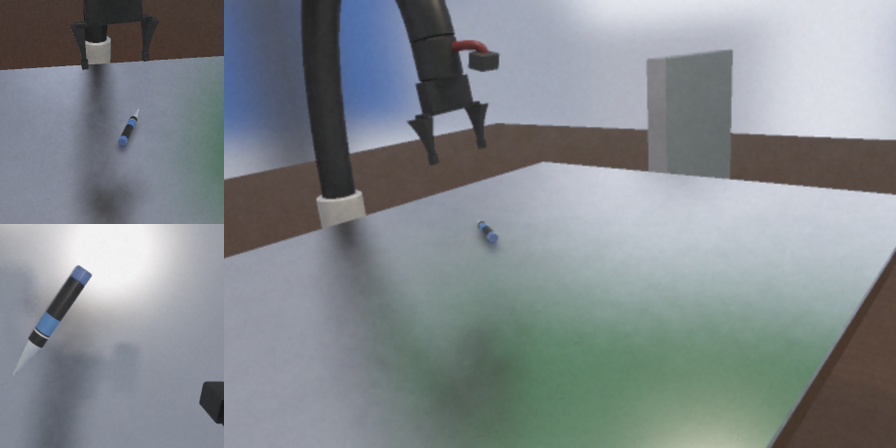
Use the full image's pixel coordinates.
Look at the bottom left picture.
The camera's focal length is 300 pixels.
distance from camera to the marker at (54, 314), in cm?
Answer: 24.2 cm.
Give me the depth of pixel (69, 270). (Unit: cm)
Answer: 25.1 cm.
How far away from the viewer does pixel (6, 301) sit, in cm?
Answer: 24.8 cm.
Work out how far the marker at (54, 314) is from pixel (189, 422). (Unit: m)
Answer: 0.167 m.
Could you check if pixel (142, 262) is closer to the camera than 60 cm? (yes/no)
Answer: Yes.
